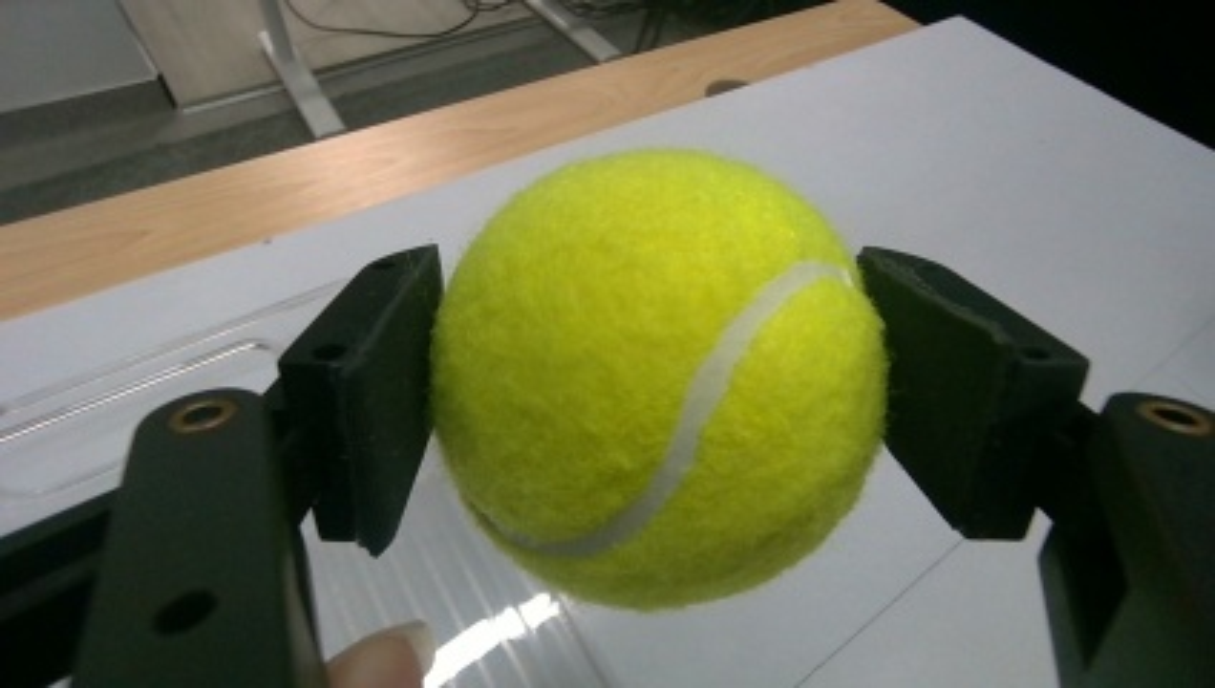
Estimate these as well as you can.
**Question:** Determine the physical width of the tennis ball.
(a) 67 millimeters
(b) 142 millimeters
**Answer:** a

